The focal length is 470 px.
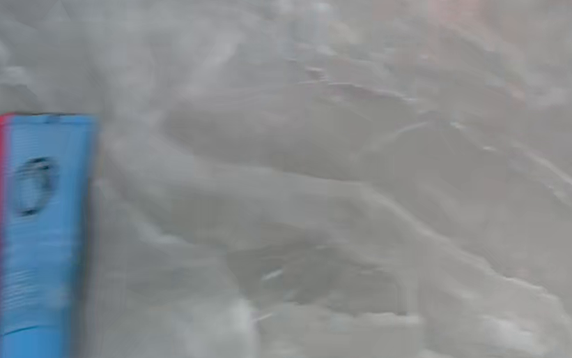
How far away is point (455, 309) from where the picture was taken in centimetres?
28.1

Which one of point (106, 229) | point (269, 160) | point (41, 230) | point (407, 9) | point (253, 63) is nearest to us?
point (41, 230)

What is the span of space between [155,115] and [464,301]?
0.228m

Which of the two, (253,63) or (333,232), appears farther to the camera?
(253,63)

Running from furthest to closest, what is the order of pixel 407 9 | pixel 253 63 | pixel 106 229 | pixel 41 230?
pixel 407 9 > pixel 253 63 > pixel 106 229 > pixel 41 230

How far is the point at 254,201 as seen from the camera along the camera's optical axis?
30.6cm

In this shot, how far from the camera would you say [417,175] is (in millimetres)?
317

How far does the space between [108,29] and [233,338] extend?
8.71 inches

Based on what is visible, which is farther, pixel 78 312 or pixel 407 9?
pixel 407 9

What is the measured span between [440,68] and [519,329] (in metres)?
0.192

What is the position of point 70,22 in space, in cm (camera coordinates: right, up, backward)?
(-14.7, 10.5, -35.7)

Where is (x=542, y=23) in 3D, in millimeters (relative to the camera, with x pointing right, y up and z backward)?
(241, 136, -393)

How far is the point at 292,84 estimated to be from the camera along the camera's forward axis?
0.344m

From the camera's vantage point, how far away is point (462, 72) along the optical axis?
360 mm

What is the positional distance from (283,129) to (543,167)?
0.641 ft

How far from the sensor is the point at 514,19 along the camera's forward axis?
1.289ft

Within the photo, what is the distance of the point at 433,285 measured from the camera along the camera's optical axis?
287mm

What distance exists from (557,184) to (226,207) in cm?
23.6

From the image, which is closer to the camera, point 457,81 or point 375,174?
point 375,174

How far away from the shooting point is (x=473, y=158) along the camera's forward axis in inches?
12.76

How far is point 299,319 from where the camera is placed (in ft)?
0.913

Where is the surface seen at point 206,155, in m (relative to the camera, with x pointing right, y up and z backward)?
(-0.048, 0.016, -0.318)
